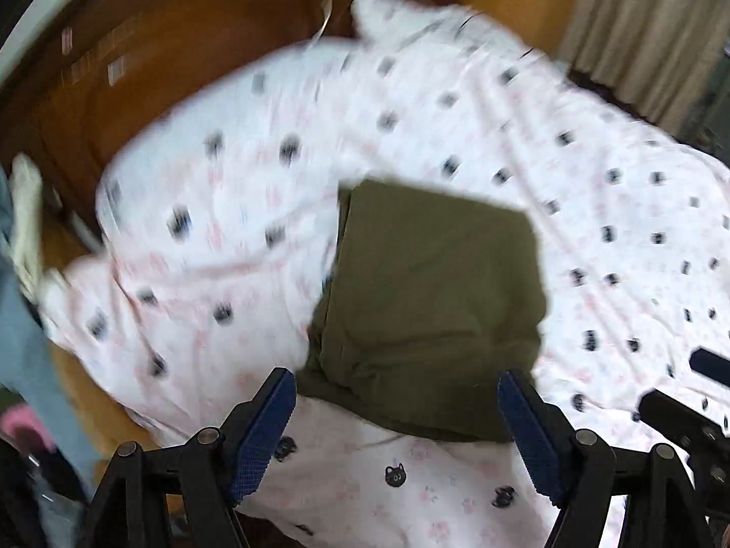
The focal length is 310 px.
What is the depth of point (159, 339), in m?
0.322
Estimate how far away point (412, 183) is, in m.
0.478
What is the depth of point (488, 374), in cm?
36.1
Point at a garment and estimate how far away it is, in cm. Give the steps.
Location: (433, 300)
Edge pixels: (324, 289), (539, 341)
Apparent size = √((539 - 324)² + (341 - 289)²) = 221 px
True size ≈ 29.4 cm
Distance = focal length · true size / apparent size = 310 · 29.4 / 221 = 41.2 cm
